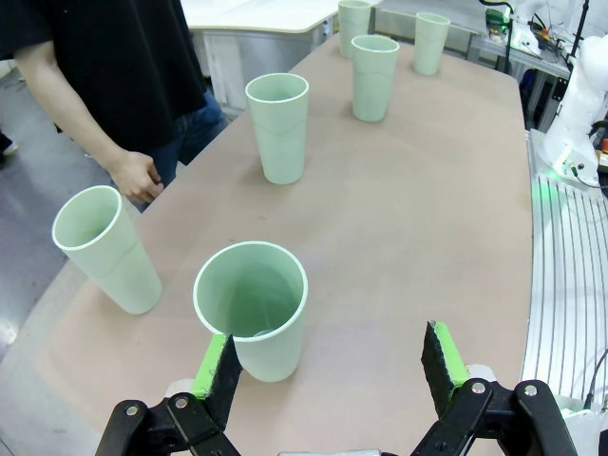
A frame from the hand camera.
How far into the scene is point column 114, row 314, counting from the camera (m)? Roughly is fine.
about 0.41 m
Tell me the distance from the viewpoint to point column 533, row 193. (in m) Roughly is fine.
about 0.74 m
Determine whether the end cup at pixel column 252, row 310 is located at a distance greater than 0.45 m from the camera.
nope
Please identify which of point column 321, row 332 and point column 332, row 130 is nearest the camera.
point column 321, row 332
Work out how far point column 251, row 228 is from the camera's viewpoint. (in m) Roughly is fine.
about 0.50 m
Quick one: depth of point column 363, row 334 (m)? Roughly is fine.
about 0.40 m
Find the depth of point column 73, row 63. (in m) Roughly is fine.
about 0.48 m
